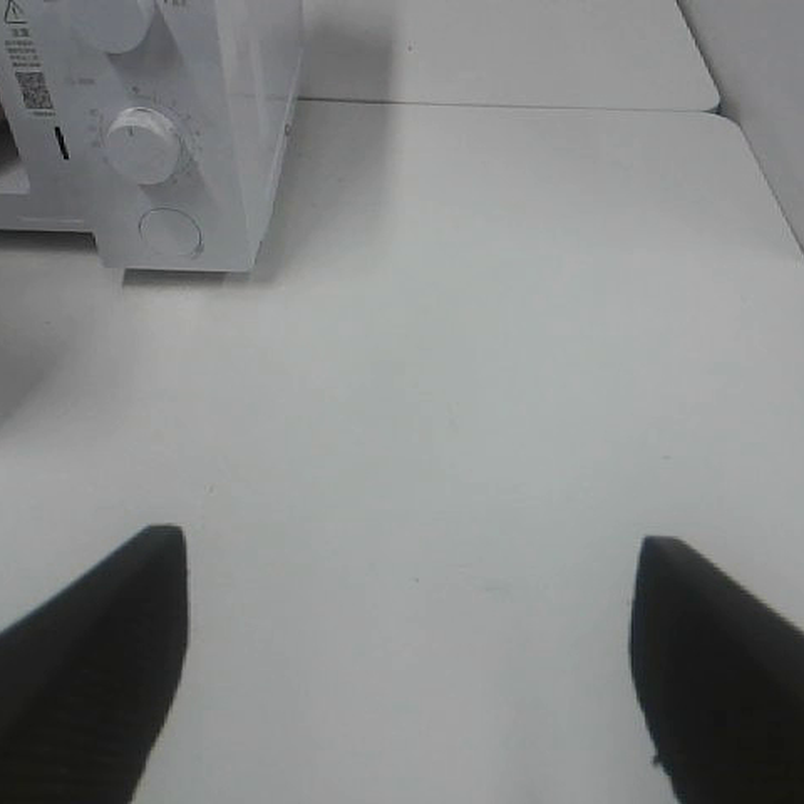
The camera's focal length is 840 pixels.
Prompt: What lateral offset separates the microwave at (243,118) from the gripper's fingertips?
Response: 0.086m to the left

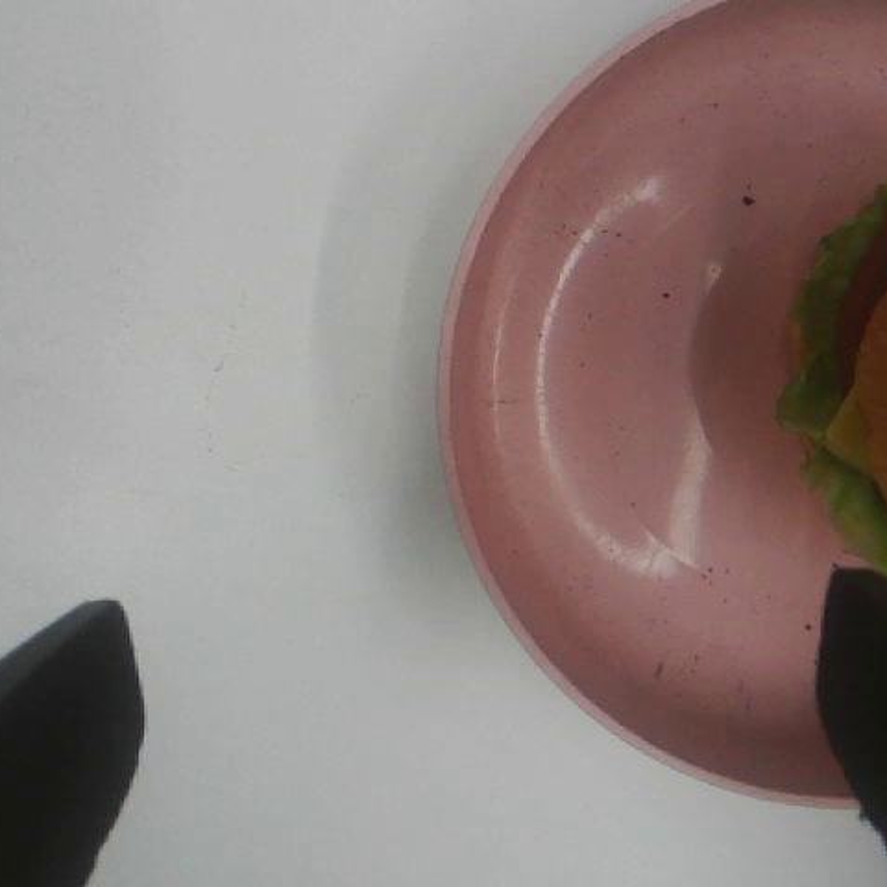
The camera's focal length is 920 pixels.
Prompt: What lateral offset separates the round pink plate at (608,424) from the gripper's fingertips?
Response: 0.039m to the right

